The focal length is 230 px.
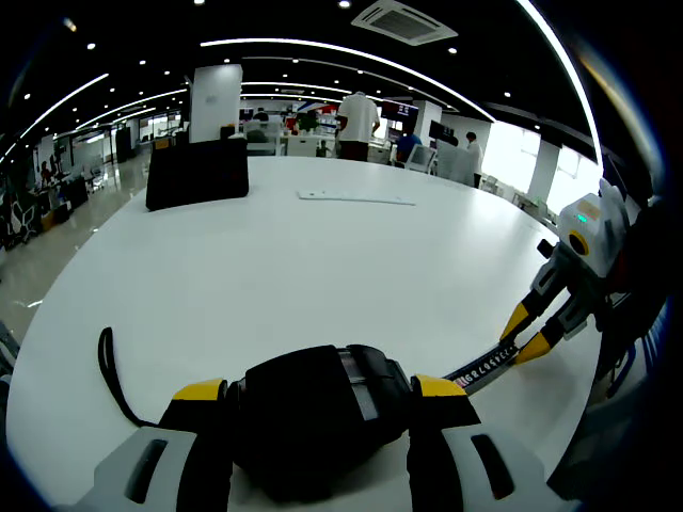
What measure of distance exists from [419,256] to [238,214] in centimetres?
29.1

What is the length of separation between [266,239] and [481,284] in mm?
311

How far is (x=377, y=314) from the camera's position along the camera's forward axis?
21.0 cm

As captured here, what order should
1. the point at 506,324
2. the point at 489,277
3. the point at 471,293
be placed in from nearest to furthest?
the point at 506,324 → the point at 471,293 → the point at 489,277

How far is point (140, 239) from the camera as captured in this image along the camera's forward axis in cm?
25.5

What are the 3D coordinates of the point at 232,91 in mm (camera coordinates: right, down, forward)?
(-2086, -3784, 3356)

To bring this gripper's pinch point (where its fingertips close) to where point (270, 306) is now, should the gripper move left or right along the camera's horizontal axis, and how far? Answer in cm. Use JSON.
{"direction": "left", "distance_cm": 5.8}

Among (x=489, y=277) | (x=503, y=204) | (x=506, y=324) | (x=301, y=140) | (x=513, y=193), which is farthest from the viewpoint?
(x=513, y=193)

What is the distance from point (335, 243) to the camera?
0.306 m

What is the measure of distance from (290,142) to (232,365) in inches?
125.20

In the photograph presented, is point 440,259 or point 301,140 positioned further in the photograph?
point 301,140

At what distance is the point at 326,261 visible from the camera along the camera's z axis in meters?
0.269

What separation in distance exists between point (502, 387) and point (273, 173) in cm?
67.2

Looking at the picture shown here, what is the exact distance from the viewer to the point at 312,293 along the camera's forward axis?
221 millimetres

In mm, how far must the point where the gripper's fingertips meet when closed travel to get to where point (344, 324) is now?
80

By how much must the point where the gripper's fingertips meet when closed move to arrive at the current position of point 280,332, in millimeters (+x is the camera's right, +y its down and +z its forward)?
(-45, -7, 64)

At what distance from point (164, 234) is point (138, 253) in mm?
57

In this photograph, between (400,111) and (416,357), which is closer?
(416,357)

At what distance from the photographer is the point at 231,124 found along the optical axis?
3734 mm

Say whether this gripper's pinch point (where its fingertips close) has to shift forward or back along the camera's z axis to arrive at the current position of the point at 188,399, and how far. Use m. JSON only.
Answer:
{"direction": "back", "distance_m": 0.046}

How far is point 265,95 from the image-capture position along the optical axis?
4944 mm

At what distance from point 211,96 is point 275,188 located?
502.4 centimetres

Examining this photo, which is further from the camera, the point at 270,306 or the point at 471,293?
the point at 471,293

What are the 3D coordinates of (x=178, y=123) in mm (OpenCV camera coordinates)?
(-3734, -3607, 3765)

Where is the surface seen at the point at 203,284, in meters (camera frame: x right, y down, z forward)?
(-0.132, 0.015, 0.209)

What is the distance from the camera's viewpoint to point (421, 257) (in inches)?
12.14

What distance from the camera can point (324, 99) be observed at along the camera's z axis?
5.143 m
